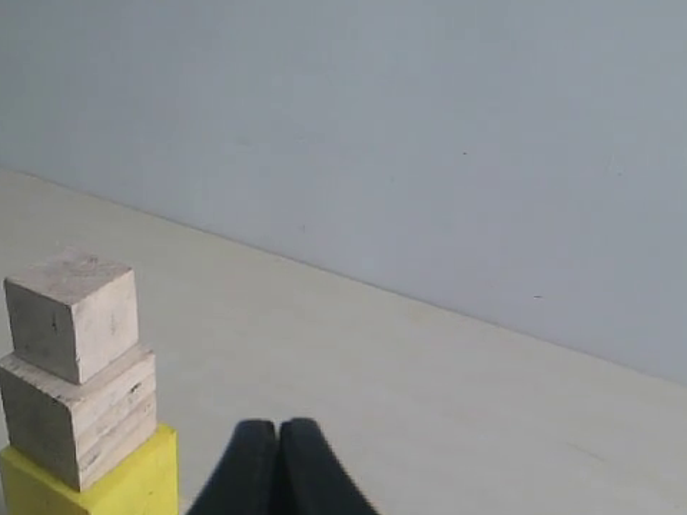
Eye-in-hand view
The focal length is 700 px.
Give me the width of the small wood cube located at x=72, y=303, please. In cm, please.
5.3
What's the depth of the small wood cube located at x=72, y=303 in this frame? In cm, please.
28.1
